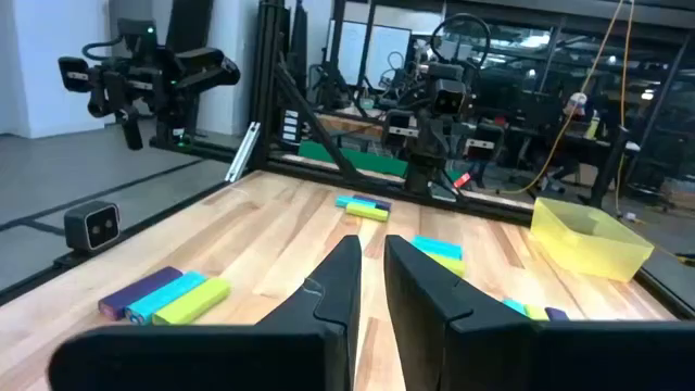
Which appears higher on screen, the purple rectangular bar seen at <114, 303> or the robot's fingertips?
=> The robot's fingertips.
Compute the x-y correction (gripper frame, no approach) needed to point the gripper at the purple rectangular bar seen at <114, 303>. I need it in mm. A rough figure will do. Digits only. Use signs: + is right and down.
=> (-220, +148)
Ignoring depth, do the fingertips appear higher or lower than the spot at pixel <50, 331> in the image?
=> Higher.
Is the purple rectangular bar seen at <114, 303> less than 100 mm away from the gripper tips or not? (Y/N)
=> N.
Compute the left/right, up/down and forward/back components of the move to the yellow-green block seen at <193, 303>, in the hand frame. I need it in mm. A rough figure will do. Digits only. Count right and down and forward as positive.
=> (-157, +161, +182)
